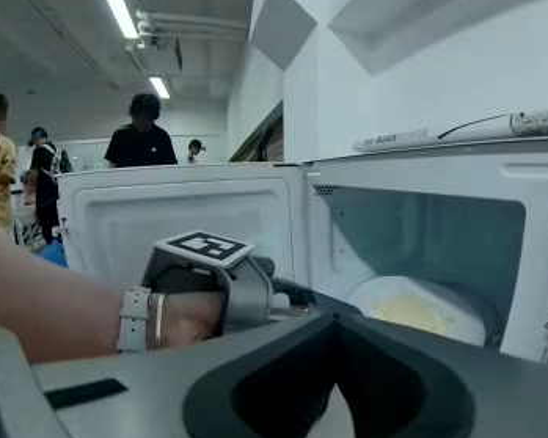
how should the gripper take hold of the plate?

by the rim, keeping it level

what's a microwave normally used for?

heating up food

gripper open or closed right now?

The gripper in the foreground looks open.

in the picture how much farther away the point at (322,65) is than the plate @ (415,306)
Tell me briefly.

It's 0.366 m deeper.

Give the depth of the point at (347,102) relative to the camera. Tell me briefly.

About 0.663 m.

The point at (534,123) is how far from the camera? Tell me briefly.

0.067 m or so.

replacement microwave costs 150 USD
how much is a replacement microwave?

A replacement microwave is 150 USD.

